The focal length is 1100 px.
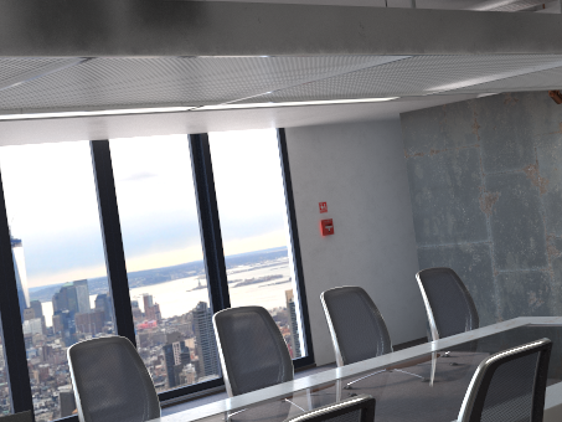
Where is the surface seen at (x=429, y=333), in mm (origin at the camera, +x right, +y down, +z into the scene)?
(1565, 1287, 11566)

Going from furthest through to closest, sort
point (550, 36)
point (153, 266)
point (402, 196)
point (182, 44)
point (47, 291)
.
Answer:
point (402, 196) → point (153, 266) → point (47, 291) → point (550, 36) → point (182, 44)

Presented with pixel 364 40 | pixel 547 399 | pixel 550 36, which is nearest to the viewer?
pixel 364 40

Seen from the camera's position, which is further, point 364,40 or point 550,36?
point 550,36

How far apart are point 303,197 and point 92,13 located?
27.1ft

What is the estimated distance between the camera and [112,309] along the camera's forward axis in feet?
33.1

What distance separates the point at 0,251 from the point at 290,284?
335 centimetres

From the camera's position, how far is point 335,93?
607 cm

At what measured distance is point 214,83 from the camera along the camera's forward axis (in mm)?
4854

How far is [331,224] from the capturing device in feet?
39.1

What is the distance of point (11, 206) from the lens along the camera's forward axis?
9484 millimetres

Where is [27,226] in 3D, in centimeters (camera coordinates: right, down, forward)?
(-221, 14, 958)

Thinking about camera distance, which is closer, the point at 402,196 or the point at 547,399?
the point at 547,399

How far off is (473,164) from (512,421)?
7133 mm

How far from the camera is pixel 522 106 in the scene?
10.5 m

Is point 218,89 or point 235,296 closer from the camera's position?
point 218,89

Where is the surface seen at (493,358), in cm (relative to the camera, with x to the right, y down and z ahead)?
(72, 50, 371)

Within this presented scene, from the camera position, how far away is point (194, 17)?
3.81 metres

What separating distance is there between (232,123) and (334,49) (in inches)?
228

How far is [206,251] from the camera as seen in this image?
1088 centimetres

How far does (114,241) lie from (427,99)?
3194 millimetres

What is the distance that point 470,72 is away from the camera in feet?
19.3

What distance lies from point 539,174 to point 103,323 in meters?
4.29
